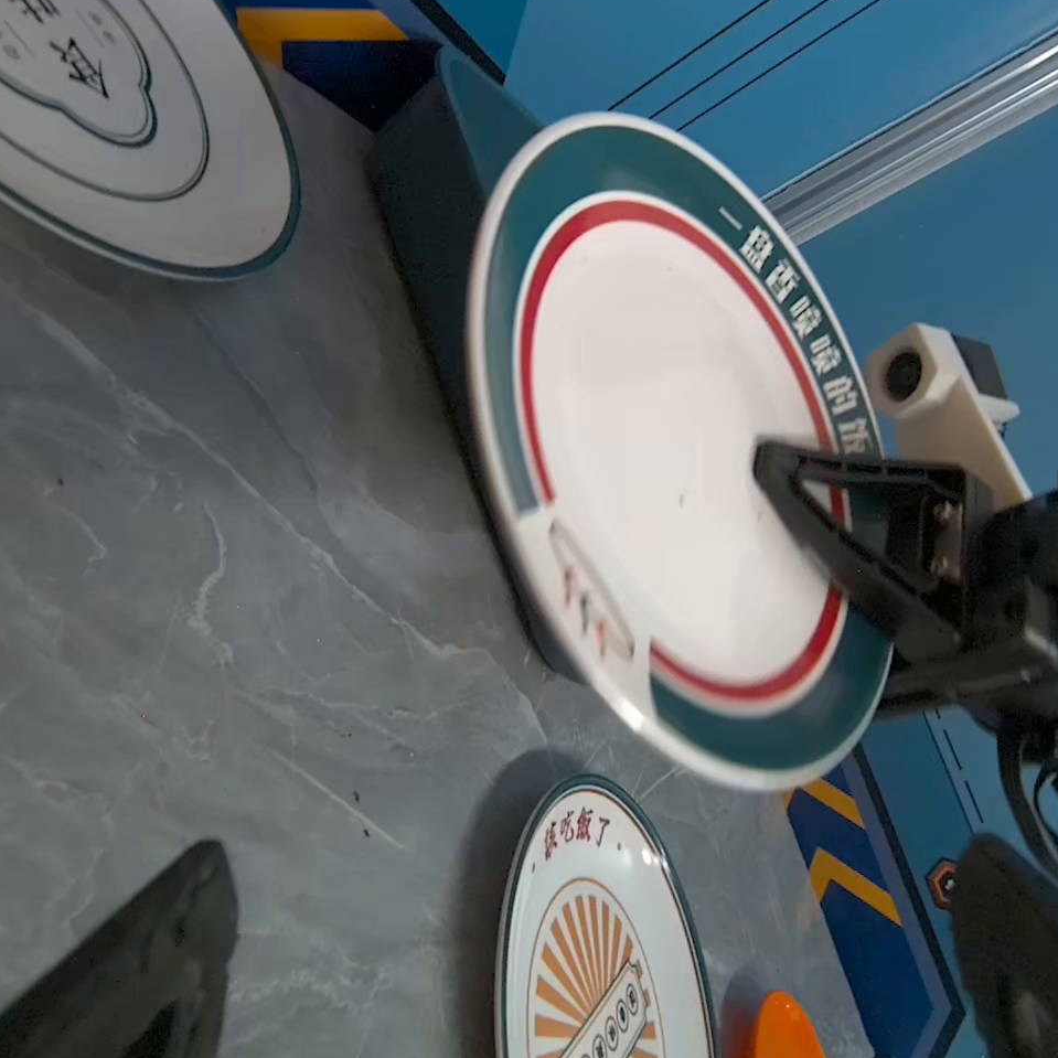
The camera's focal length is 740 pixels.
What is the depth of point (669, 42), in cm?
50.4
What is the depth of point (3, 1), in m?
0.242
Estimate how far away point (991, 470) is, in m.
0.284
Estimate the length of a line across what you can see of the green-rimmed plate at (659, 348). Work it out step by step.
Actual size ≈ 16.5 cm
Edge pixels: (593, 116), (768, 787)
Size in the image = √((768 − 593)² + (787 − 116)²) = 693 px
